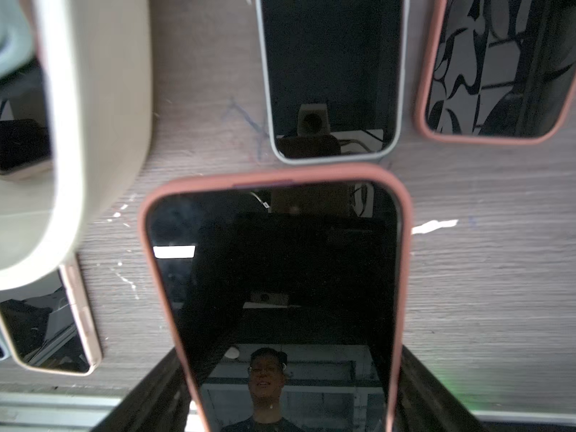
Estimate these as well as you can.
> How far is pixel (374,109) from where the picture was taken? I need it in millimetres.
I'd say 127 mm.
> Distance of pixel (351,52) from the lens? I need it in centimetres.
12.0 cm from the camera.
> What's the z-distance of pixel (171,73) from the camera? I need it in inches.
5.5 in or so.
